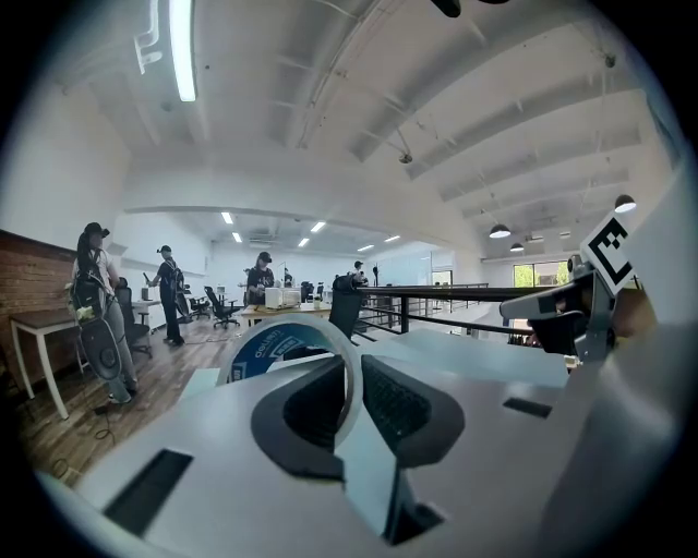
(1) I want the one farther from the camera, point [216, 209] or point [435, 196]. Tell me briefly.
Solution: Farther: point [435, 196]
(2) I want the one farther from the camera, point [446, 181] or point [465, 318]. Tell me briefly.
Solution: Farther: point [465, 318]
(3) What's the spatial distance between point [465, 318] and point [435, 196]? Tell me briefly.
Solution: Looks like 3.88 m.
